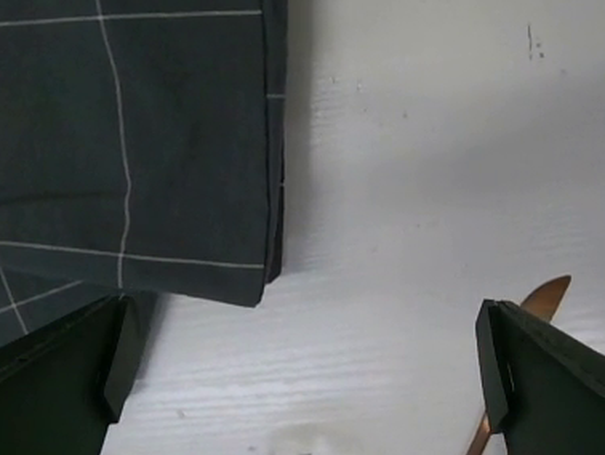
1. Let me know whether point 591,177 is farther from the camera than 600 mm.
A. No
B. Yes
A
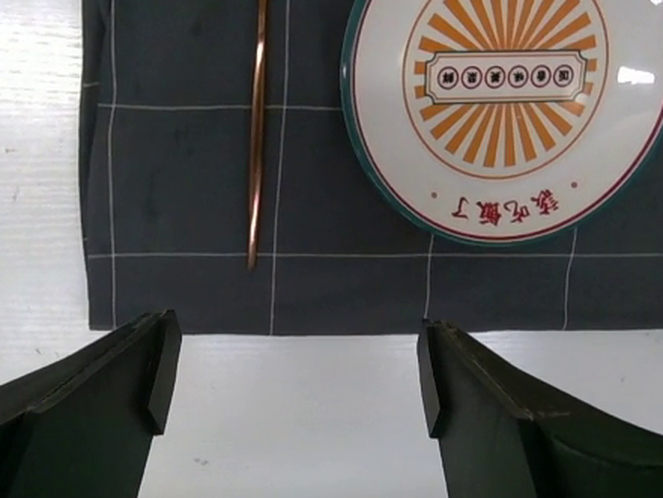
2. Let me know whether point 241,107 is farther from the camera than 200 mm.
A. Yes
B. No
A
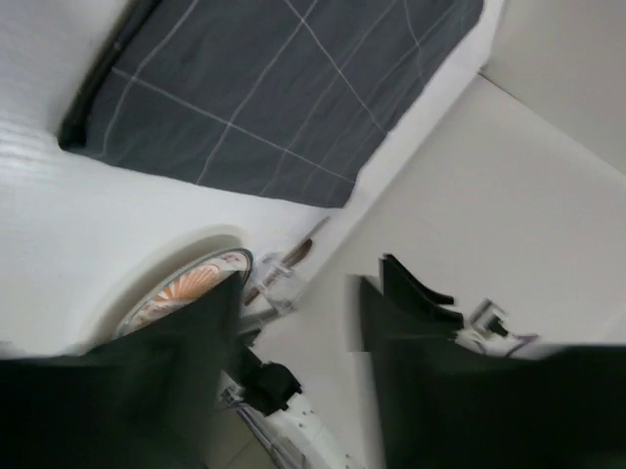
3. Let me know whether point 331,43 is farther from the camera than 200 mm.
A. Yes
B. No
A
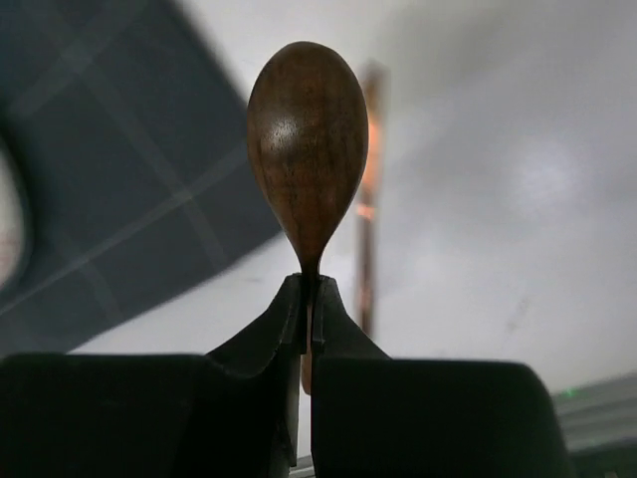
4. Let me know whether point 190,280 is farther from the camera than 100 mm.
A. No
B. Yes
B
